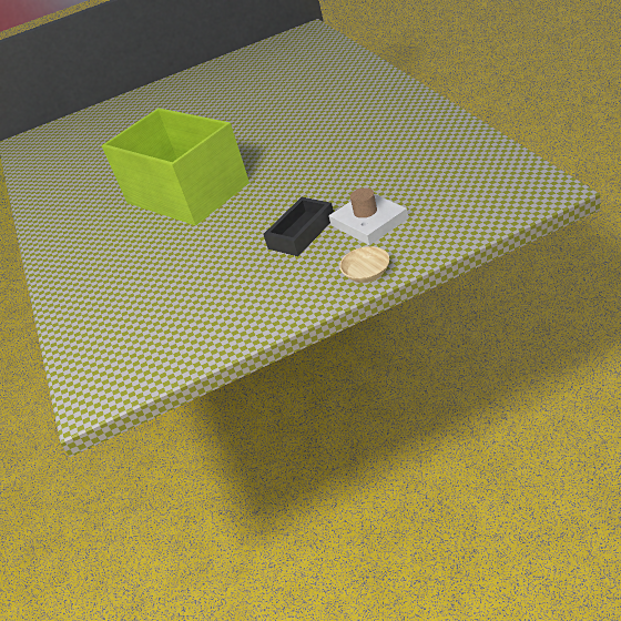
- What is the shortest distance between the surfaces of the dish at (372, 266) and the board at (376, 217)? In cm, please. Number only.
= 2.5
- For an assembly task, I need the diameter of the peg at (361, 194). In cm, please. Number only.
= 3.4
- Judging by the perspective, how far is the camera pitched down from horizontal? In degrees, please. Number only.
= 40
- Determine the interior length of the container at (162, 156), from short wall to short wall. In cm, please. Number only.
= 16.8
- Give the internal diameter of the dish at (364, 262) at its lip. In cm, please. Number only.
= 6.3
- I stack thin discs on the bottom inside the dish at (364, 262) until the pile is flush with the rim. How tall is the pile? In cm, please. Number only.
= 1.2
